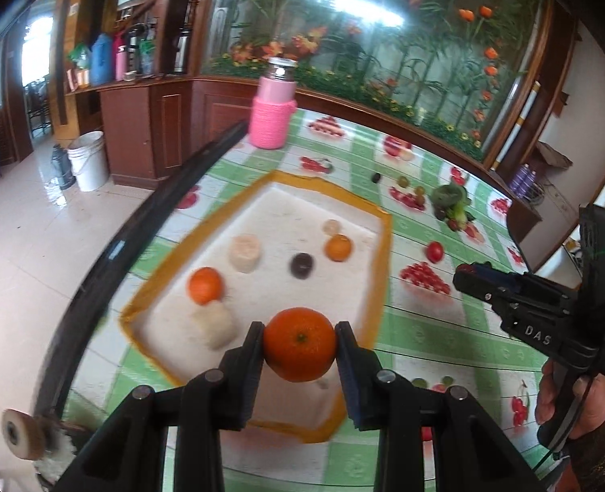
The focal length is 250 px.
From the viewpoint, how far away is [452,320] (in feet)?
0.923

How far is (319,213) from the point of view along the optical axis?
13.95 inches

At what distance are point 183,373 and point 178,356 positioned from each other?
0.016 metres

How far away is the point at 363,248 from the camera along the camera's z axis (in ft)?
1.069

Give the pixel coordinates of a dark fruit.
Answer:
(301, 265)

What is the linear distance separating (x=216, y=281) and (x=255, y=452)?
15.1cm

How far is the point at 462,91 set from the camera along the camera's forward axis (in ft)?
3.232

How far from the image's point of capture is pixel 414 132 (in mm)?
1113

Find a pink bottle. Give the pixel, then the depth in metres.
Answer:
(272, 107), 0.396 metres

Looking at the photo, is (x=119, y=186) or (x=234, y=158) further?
(x=119, y=186)

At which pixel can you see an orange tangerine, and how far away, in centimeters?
(299, 344), 9.7 centimeters

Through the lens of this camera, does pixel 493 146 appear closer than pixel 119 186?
Yes

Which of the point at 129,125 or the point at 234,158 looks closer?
the point at 234,158

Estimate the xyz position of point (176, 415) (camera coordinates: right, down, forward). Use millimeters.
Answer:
(-39, 52, 56)

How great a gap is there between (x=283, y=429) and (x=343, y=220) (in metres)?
0.285

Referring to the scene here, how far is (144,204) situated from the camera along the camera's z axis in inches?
11.58

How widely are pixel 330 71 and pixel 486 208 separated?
1014 millimetres

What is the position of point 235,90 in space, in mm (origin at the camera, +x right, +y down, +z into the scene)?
(-345, -825, 1087)

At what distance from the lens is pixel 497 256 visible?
0.447 meters

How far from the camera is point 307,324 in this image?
0.335 ft
